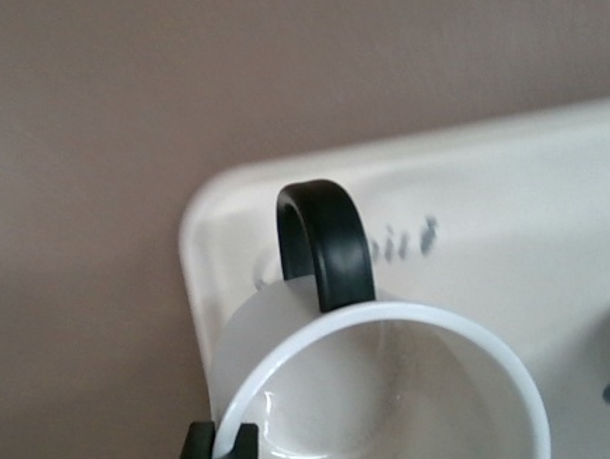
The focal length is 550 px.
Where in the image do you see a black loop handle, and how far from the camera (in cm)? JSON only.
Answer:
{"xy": [325, 245], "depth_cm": 14.1}

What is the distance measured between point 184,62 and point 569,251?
19.6cm

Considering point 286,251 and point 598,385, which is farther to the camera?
point 598,385

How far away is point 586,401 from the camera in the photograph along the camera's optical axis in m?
0.275

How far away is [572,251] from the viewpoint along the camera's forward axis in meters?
0.265

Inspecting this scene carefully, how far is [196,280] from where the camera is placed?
24.2cm

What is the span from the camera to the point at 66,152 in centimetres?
23.7

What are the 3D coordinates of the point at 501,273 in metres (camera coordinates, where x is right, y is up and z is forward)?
(0.091, -0.021, 0.262)

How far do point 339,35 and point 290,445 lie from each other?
0.571ft

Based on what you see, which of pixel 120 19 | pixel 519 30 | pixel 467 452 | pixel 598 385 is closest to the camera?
pixel 467 452

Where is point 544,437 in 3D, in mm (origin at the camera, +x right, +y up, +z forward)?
(65, -56, 149)

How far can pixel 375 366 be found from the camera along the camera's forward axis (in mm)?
207

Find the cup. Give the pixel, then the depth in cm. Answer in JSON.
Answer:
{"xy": [392, 431], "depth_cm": 20.4}

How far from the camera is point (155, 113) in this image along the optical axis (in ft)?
0.786

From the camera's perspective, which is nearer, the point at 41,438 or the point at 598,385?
the point at 41,438

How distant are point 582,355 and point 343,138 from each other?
0.157m

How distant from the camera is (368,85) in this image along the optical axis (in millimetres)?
249

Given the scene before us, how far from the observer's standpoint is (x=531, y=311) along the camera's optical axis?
0.874ft

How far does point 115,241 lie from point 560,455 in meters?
0.243
